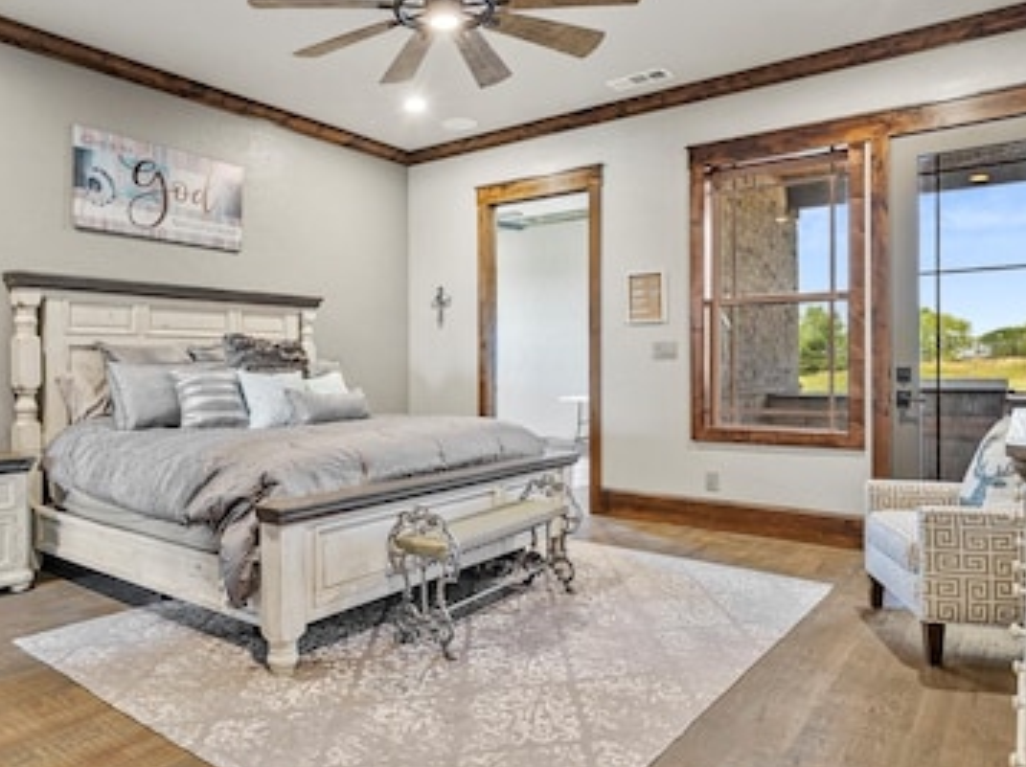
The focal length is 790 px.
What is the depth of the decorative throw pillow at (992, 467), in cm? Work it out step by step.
Endpoints: (1001, 418), (1001, 505)
True size: about 34.3 cm
Size in pixels = 505 - 418 = 87 px
Depth = focal length * true size / size in pixels = 790 * 34.3 / 87 = 311.5 cm
